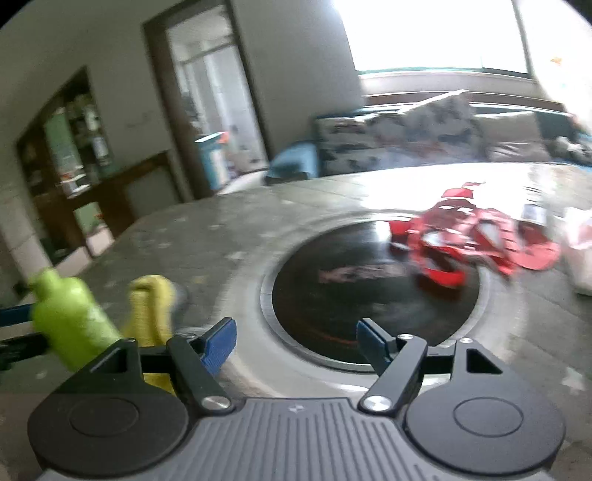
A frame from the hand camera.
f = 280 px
Of the pair the tabletop at (355, 296) and point (228, 297), the one farther out is point (228, 297).
From the lens, point (305, 80) is about 64.1 in away.
When point (356, 24) and point (299, 265) are compared by distance to the camera, the closer is point (299, 265).
Measured from the camera, point (68, 167) is 103.8 in away.
For point (393, 271) versus point (116, 217), the deeper object is point (116, 217).
